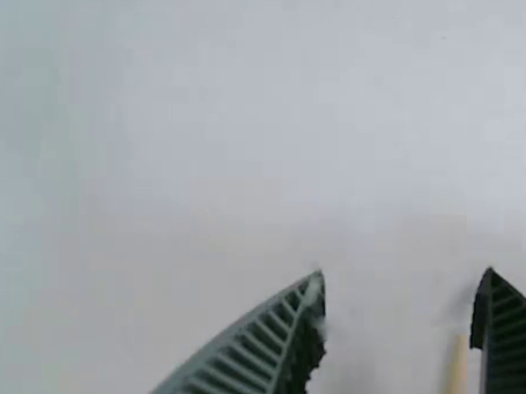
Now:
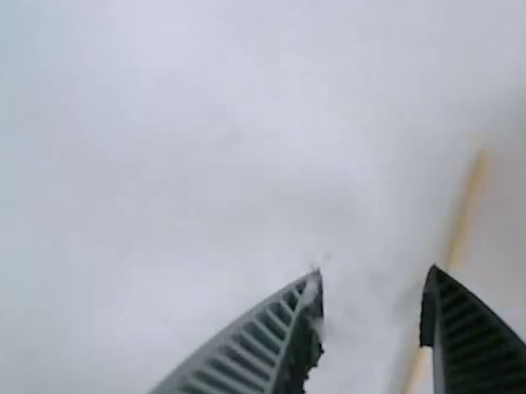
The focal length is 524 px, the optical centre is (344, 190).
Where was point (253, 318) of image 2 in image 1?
on the gripper
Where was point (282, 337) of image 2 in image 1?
on the gripper
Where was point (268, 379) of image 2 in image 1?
on the gripper
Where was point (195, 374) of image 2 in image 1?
on the gripper
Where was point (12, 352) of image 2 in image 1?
out of view
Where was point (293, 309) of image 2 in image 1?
on the gripper
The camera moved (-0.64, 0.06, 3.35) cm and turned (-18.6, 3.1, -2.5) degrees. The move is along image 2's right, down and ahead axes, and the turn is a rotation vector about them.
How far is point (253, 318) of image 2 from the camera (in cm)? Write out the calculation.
In image 1: it moves with the camera, so can't triangulate
Estimated depth: about 11.3 cm
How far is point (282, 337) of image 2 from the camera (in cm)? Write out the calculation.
In image 1: it moves with the camera, so can't triangulate
Estimated depth: about 11.0 cm
